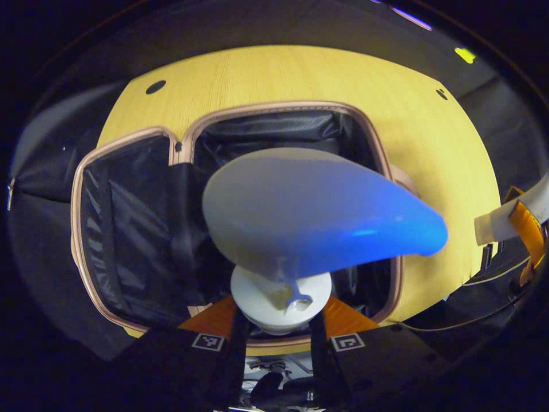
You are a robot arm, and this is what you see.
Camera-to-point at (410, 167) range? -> Around 11.7 inches.
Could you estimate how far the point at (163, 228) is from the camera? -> Looks like 7.8 inches.
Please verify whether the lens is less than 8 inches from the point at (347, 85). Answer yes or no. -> no
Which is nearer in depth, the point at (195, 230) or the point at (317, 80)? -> The point at (195, 230).
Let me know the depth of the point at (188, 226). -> 7.4 inches.
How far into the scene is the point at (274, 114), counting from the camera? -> Approximately 7.7 inches.
